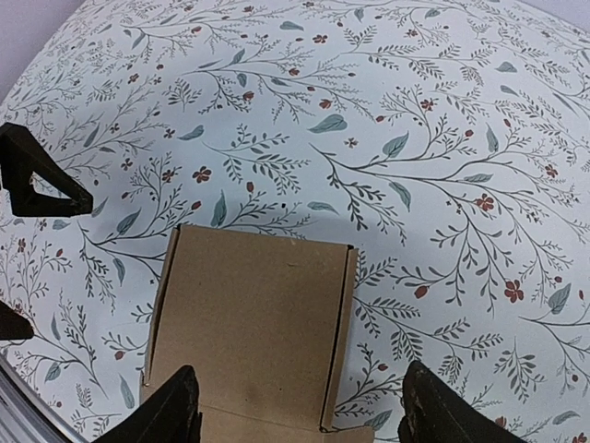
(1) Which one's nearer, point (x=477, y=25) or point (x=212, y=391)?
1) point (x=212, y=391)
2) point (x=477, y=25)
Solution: 1) point (x=212, y=391)
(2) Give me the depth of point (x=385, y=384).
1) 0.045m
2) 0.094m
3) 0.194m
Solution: 3) 0.194m
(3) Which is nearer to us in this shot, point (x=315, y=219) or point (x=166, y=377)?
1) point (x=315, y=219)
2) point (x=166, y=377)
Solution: 2) point (x=166, y=377)
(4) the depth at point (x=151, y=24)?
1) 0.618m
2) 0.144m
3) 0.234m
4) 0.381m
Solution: 4) 0.381m
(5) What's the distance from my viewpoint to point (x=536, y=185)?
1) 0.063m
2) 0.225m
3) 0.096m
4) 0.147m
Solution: 2) 0.225m
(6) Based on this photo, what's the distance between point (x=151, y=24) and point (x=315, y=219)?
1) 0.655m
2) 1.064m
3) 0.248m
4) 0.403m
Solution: 4) 0.403m
